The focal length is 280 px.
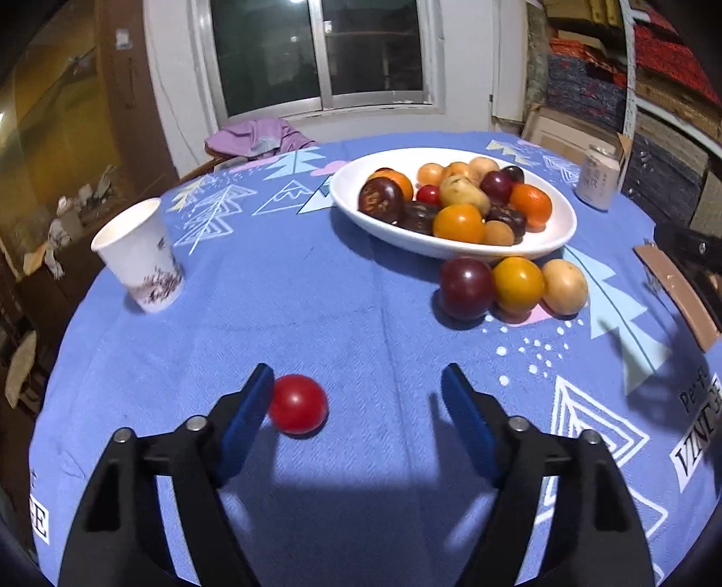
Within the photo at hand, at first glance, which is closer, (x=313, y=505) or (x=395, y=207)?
(x=313, y=505)

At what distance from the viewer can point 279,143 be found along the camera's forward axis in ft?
2.824

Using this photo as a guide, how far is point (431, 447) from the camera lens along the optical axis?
0.117m

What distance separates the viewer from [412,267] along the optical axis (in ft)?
0.690

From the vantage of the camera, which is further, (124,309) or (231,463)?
(124,309)

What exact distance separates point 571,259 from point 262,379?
271mm

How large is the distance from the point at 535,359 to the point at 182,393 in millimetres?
221

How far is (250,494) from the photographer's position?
103mm

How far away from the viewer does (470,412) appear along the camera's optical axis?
0.267 feet

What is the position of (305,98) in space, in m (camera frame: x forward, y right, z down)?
(1.112, -0.256, -0.996)

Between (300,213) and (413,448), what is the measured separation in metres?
0.258

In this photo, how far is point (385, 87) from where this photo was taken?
3.685ft

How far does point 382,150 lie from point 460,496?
0.478m

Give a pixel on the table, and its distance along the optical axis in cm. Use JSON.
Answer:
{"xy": [316, 316], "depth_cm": 18.3}

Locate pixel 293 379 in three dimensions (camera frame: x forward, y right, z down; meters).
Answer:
(0.122, -0.029, 0.037)

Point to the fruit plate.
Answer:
[560,235]

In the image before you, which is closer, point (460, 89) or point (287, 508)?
point (287, 508)

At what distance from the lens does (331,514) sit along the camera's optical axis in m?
0.097

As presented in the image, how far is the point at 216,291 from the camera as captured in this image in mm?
212
